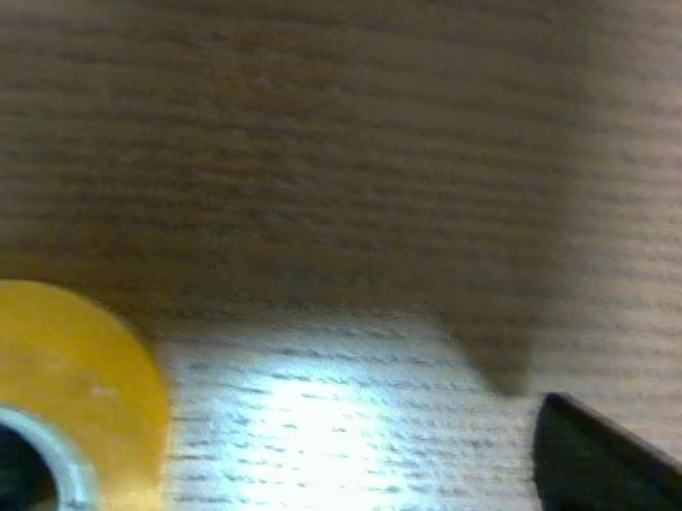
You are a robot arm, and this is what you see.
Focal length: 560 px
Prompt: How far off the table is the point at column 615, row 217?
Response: Its height is 0.0 centimeters.

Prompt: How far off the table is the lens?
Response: The camera is at 8.9 centimeters.

